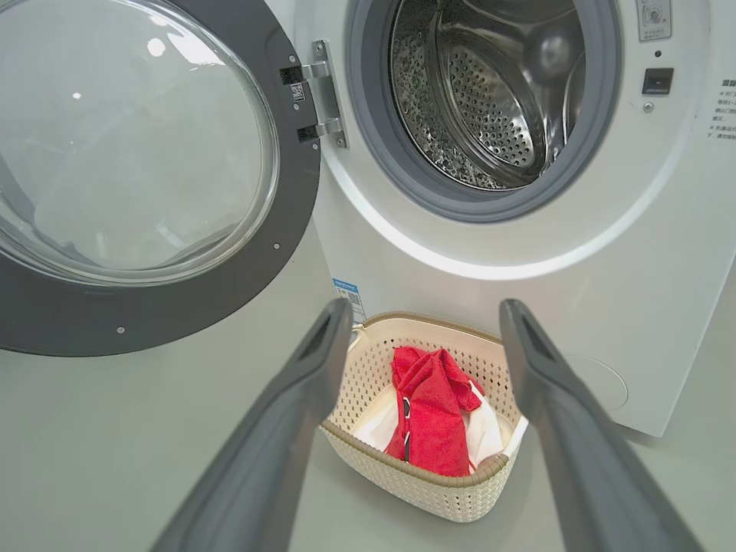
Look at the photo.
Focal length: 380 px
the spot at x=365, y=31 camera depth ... 460 mm
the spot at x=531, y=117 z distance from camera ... 720 mm
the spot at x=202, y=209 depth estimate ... 415 mm
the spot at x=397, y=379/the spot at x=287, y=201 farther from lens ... The spot at x=397, y=379
